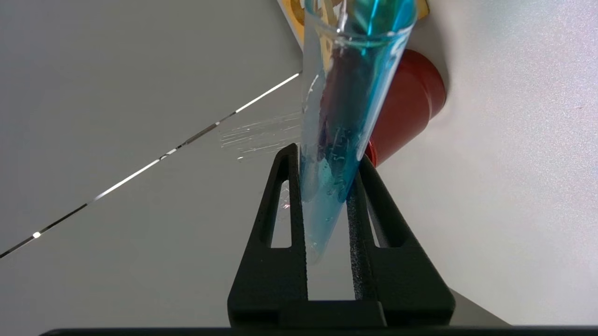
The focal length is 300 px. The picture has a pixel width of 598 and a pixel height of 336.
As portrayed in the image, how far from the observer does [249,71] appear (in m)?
0.401

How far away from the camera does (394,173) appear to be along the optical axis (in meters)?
0.404

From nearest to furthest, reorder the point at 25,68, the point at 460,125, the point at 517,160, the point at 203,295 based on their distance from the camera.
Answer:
the point at 517,160
the point at 460,125
the point at 25,68
the point at 203,295

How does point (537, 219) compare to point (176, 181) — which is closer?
point (537, 219)

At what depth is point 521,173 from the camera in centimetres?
23.8

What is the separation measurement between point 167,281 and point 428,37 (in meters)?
0.413

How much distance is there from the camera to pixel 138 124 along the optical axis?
36.1cm

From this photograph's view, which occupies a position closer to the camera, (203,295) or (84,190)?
(84,190)

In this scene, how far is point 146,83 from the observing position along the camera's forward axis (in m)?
0.357

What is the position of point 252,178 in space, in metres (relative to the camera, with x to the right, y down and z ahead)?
(-0.062, 0.019, 0.425)

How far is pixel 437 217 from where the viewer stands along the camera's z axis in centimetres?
37.9

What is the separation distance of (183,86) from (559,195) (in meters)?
0.387

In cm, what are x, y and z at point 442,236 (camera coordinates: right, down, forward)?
(19.3, 9.3, 39.4)

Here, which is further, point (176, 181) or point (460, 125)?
point (176, 181)

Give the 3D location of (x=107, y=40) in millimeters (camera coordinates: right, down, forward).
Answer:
(-211, -140, 335)

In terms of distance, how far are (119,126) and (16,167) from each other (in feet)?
0.368

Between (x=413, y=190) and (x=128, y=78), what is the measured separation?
0.373 meters

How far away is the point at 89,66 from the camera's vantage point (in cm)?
33.3

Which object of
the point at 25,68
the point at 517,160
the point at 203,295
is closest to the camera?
the point at 517,160

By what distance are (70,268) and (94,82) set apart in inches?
8.80

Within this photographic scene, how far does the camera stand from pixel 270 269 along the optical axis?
2.98 inches

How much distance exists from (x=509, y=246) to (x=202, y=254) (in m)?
0.363

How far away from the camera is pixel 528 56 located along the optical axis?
0.185 m
